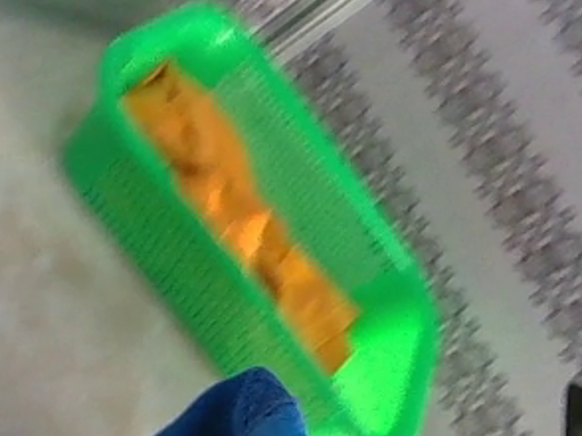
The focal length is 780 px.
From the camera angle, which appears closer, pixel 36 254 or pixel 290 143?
pixel 36 254

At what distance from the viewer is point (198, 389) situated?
58.6 centimetres

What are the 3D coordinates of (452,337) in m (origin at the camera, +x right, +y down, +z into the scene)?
(0.166, 0.125, 0.821)

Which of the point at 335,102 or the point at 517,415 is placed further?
the point at 335,102

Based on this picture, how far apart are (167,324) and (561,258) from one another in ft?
1.30

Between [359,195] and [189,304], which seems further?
[359,195]

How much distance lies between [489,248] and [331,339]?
199 millimetres

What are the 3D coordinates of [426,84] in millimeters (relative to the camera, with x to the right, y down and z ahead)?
(142, -141, 835)

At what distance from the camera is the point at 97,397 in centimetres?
50.2

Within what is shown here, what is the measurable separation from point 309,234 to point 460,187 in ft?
0.57

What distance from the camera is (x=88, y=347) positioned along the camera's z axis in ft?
1.69

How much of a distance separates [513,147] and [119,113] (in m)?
0.44

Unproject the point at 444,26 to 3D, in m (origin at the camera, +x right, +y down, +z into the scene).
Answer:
(0.158, -0.198, 0.824)

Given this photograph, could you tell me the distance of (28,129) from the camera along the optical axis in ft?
1.87

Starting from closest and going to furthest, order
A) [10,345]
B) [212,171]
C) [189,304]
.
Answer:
[10,345] → [212,171] → [189,304]

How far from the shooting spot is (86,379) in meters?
0.50

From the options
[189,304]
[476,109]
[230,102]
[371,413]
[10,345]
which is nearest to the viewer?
[10,345]

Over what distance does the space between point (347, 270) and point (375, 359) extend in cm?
9.3

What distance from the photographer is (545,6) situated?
2.528 ft

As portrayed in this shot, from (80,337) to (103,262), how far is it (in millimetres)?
71

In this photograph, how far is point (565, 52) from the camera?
0.76 meters

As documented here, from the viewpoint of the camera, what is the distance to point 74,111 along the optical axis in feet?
2.04

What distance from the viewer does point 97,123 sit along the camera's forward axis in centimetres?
53.3
